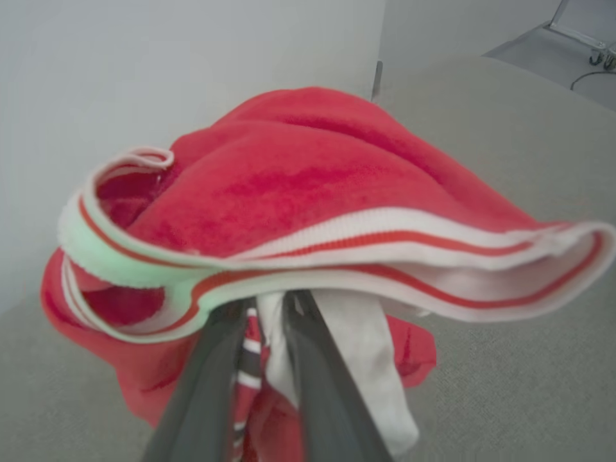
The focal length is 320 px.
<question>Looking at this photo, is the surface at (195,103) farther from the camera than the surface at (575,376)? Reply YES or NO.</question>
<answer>YES</answer>
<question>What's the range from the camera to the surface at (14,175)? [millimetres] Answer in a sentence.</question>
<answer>From the lens, the surface at (14,175) is about 355 mm away.</answer>
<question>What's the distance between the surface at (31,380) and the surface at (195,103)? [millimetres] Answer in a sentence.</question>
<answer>Between the surface at (31,380) and the surface at (195,103), the distance is 396 mm.</answer>
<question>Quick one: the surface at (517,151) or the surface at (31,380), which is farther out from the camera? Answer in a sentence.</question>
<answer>For the surface at (31,380) versus the surface at (517,151), the deeper object is the surface at (517,151).</answer>
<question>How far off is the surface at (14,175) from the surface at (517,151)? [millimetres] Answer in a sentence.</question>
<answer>The segment joining the surface at (517,151) and the surface at (14,175) has a length of 656 mm.</answer>
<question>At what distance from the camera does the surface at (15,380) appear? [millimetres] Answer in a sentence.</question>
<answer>The depth of the surface at (15,380) is 271 mm.</answer>
